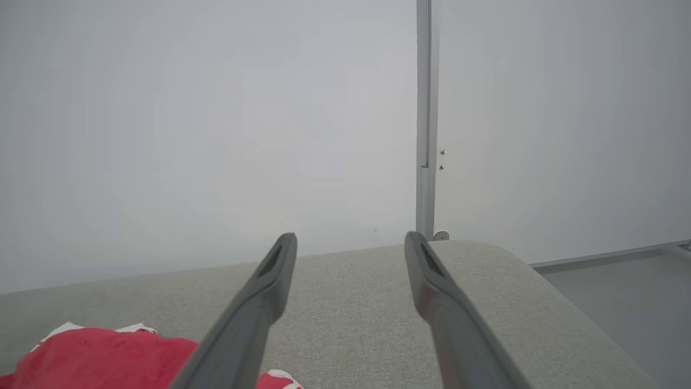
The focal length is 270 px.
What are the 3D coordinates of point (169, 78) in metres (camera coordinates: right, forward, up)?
(-0.326, 0.491, 0.215)

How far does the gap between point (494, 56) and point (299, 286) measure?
615 millimetres

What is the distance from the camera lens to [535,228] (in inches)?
28.88

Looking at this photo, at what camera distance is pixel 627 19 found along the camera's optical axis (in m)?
0.588

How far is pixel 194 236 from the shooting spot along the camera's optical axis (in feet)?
1.936

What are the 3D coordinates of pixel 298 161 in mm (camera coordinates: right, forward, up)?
(-97, 569, 68)

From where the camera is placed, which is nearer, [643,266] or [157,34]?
[157,34]

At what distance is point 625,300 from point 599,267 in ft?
0.397

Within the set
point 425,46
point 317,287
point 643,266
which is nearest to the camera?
point 317,287

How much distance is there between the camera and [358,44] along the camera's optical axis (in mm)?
513

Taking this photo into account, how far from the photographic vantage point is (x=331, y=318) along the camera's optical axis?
0.337m

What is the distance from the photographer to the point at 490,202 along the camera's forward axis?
69.0 cm

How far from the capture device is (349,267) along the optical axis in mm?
443

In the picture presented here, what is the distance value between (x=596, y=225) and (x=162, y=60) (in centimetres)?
115.3

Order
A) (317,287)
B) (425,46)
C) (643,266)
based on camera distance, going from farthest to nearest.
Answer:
(643,266)
(425,46)
(317,287)

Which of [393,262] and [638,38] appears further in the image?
[638,38]

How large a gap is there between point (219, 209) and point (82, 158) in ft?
0.910

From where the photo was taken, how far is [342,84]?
532mm

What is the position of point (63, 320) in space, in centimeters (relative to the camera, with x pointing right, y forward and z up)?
(-42.2, 38.1, -19.0)

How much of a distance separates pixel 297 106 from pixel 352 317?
15.73 inches

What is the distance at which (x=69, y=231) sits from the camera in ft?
1.809

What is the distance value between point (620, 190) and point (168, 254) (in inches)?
47.16

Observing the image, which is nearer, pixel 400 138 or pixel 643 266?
pixel 400 138
